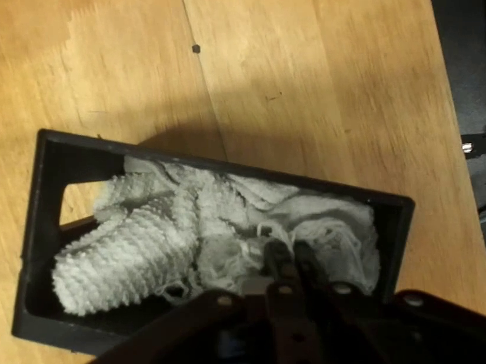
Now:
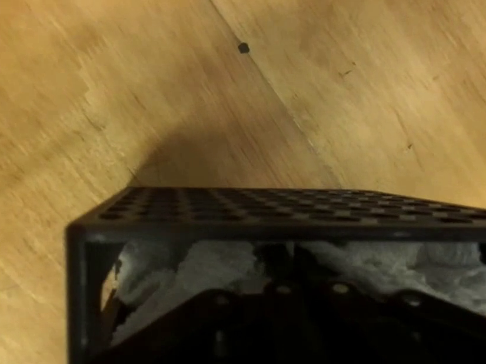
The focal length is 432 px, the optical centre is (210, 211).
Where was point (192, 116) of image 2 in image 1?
[137, 86]
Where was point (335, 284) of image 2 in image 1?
on the gripper
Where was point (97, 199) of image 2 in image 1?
[47, 122]
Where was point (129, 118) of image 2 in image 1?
[91, 70]
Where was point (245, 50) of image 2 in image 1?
[196, 51]
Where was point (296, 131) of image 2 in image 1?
[214, 129]
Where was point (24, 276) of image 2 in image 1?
out of view
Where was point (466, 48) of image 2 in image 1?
[384, 116]
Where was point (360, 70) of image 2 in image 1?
[284, 101]
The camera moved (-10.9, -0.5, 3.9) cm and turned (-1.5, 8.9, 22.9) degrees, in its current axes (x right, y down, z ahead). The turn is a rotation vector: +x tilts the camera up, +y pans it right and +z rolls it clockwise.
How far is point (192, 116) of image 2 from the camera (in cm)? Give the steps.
Same point in image 1: (137, 86)
Lens distortion: small
With the camera's turn undone = (137, 86) rotated by (1.5, -8.9, -22.9) degrees = (18, 122)
Parallax in x = 18 - 192 = -174 px
Pixels from centre = 18 - 210 = -192 px
Depth = (focal length × move right - pixels from centre × move ahead) / parallax = (432 × (-10.9) - (-192) × 3.9) / (-174) = (-4708.8 - (-748.8)) / (-174) = -3960 / (-174) = 22.8 cm
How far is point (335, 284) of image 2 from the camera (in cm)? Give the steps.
Same point in image 1: it moves with the camera, so can't triangulate
Depth by eye ≈ 13.0 cm
